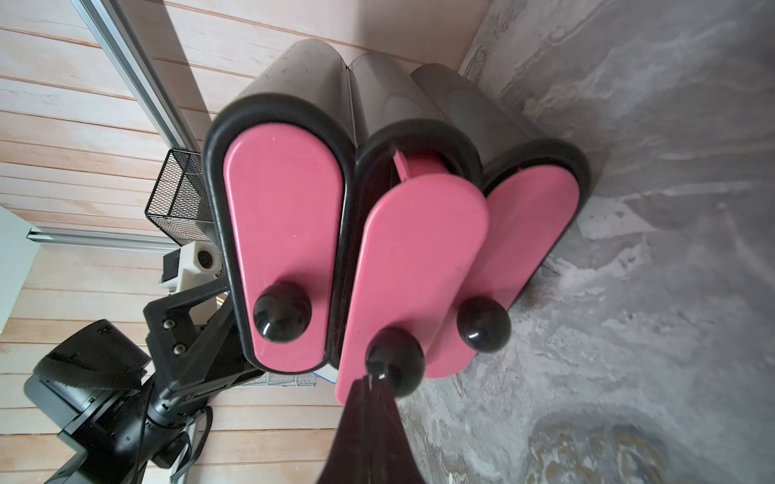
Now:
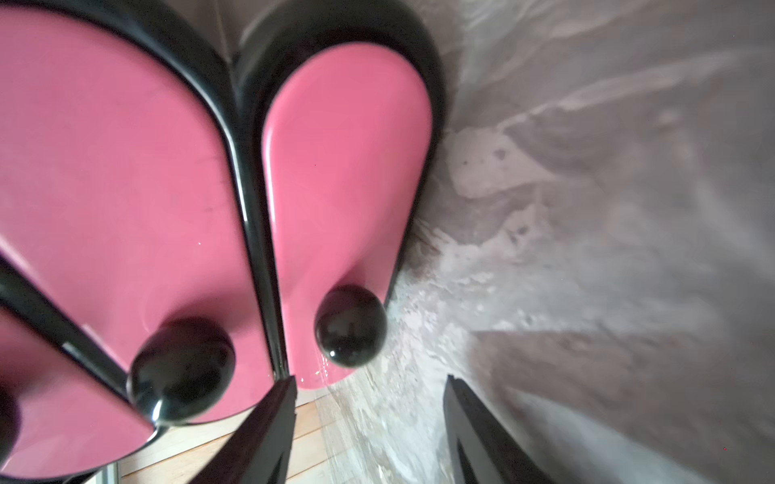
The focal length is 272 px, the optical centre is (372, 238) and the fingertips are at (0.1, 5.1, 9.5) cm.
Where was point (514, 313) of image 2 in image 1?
[619, 312]
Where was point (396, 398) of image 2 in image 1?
[489, 399]
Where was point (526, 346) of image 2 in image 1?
[626, 334]
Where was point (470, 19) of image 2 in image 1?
[606, 138]
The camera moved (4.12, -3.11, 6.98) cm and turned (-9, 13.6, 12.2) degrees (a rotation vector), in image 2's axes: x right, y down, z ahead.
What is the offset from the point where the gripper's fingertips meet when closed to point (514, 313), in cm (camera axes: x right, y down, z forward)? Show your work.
Match in image 1: (619, 312)
Lens distortion: small
With the camera's turn undone = (619, 312) rotated by (9, -13.6, -12.2) degrees = (522, 222)
Shift in y = 222 - 313 = -91 px
Pixels from centre = 222 - 238 = -16 px
Depth = (focal length × move down - pixels from centre × move ahead) / shift = (272 × (-3.11) - (-16) × 6.98) / (-91) = (-845.92 - (-111.68)) / (-91) = -734.24 / (-91) = 8.1 cm
Right of the camera = (x - centre x) × depth / focal length = (514 - 372) × 8.1 / 272 = 4.2 cm
Down from the camera = (y - centre y) × depth / focal length = (313 - 238) × 8.1 / 272 = 2.2 cm
From the fingertips = (right, down, depth) - fingertips = (4.2, 2.2, 8.1) - (0.1, 5.1, 9.5) = (4.1, -2.9, -1.4) cm
Between the fingers? no
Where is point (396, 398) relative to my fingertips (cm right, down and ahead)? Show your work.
Match in image 1: (489, 399)
Lens distortion: small
With the camera's turn undone = (489, 399) rotated by (9, -13.6, -12.2) degrees = (436, 319)
Shift in y = 319 - 398 = -79 px
Pixels from centre = 319 - 238 = 81 px
Depth = (focal length × move down - pixels from centre × move ahead) / shift = (272 × (-3.11) - 81 × 6.98) / (-79) = (-845.92 - 565.38) / (-79) = -1411.3 / (-79) = 17.9 cm
Right of the camera ≈ 1.6 cm
Down from the camera ≈ 9.9 cm
From the fingertips = (right, down, depth) - fingertips = (1.6, 9.9, 17.9) - (0.1, 5.1, 9.5) = (1.5, 4.8, 8.4) cm
Between the fingers? no
